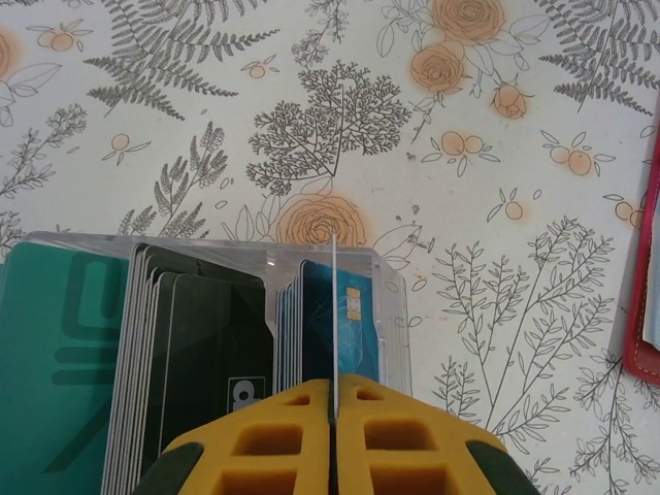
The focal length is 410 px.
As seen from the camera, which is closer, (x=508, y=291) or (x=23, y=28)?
(x=508, y=291)

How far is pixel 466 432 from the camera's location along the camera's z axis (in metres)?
0.065

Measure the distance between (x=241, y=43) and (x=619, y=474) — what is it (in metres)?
0.253

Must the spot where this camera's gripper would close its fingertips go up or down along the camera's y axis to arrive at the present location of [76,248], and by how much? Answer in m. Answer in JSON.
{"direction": "up", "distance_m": 0.035}

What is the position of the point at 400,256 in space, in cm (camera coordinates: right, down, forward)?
(3.3, 0.4, 17.7)

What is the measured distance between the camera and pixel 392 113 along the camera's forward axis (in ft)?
0.646

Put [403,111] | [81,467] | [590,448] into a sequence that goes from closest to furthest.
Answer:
[81,467] → [590,448] → [403,111]

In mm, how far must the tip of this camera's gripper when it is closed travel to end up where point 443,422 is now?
31

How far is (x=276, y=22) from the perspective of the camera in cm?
21.0

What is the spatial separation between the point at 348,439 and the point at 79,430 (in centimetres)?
7.9

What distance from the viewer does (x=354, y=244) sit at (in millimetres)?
178

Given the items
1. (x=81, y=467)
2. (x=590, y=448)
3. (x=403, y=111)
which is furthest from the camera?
(x=403, y=111)

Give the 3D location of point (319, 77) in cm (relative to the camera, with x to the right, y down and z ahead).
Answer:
(-0.3, -8.5, 20.1)

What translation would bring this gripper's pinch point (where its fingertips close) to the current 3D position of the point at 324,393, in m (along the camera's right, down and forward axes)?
(-0.002, -0.005, -0.012)

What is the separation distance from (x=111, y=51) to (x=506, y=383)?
0.241 metres

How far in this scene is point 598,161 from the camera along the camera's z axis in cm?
19.3

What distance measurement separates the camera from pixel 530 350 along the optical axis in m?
0.168

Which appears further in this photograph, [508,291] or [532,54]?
[532,54]

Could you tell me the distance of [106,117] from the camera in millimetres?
192

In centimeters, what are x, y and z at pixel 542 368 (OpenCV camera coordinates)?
(9.0, 5.0, 16.6)

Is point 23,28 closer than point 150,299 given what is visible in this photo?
No

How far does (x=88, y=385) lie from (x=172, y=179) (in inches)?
4.07

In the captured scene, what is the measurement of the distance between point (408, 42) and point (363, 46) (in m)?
0.024

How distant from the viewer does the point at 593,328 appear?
171mm

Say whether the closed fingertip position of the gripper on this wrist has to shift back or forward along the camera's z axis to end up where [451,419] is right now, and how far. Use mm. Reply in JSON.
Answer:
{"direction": "back", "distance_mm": 24}

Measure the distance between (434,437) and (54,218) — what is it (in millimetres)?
183

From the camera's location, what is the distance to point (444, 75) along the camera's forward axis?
0.204 metres
